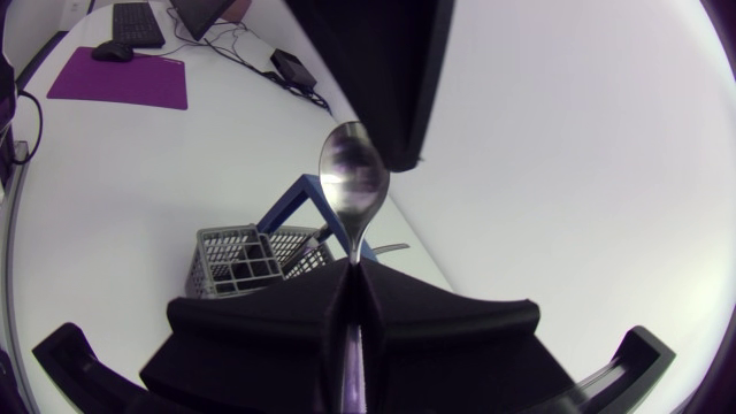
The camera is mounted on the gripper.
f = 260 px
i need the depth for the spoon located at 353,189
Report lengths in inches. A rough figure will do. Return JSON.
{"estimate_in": 4}
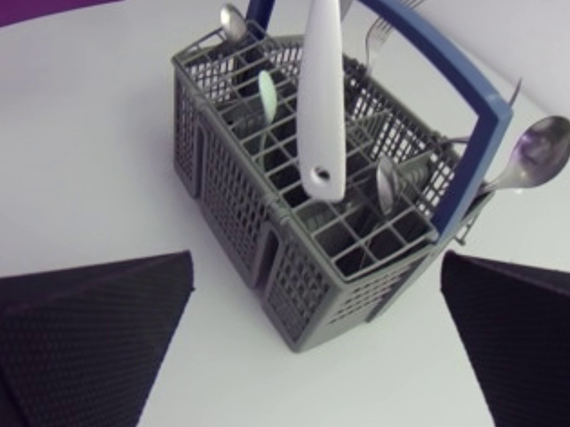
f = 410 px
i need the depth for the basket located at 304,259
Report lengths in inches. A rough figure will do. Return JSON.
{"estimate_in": 9}
